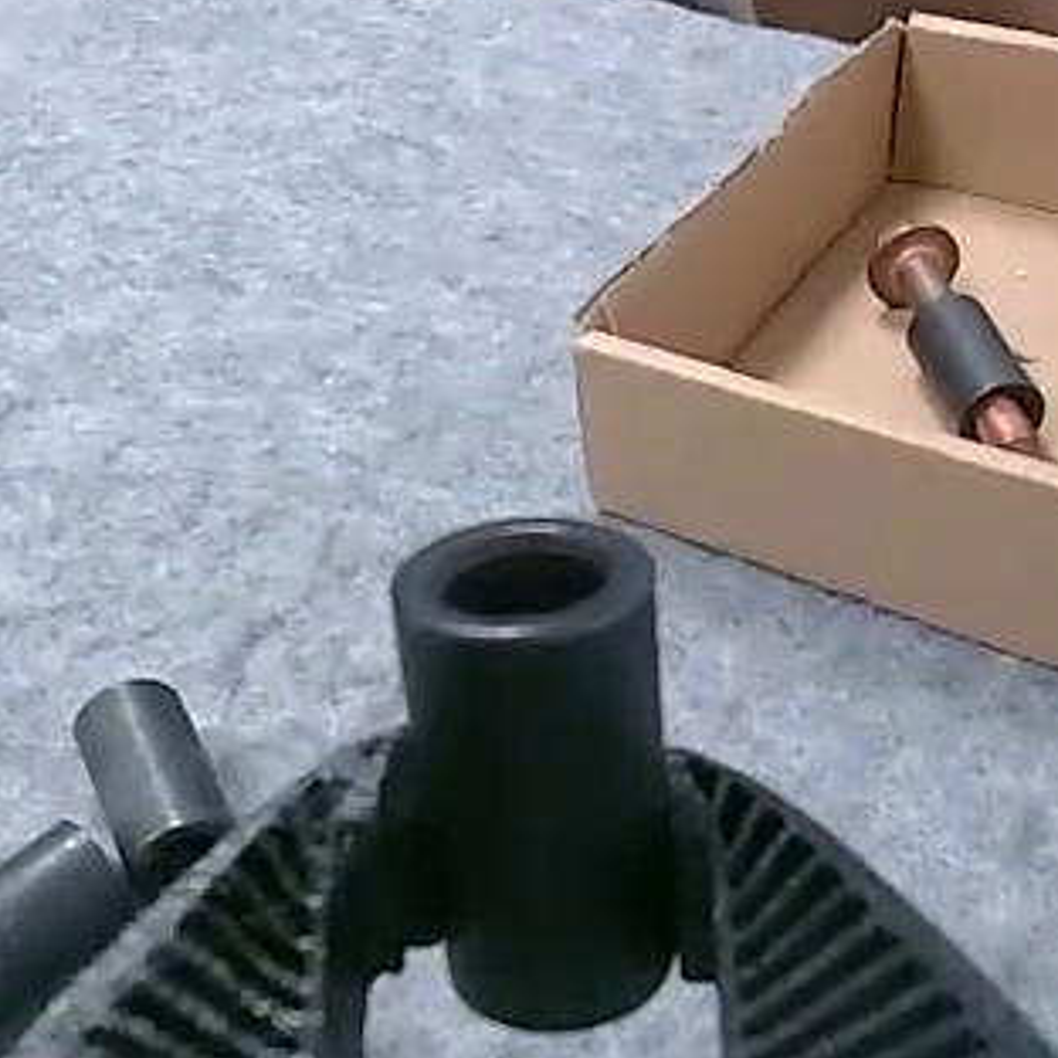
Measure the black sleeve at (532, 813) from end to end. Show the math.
True span ≈ 4.2 cm
Edges: (511, 519), (549, 1033)
Span in the image = √((549 - 511)² + (1033 - 519)²) = 515 px
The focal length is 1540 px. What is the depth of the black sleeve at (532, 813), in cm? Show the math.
Depth = focal length · true span / span in the image = 1540 · 4.2 / 515 = 12.6 cm
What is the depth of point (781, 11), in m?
1.115
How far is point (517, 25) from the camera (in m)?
0.465
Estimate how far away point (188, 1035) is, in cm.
9.5
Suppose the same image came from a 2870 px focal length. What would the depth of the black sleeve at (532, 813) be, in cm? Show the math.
Depth = focal length · true span / span in the image = 2870 · 4.2 / 515 = 23.4 cm
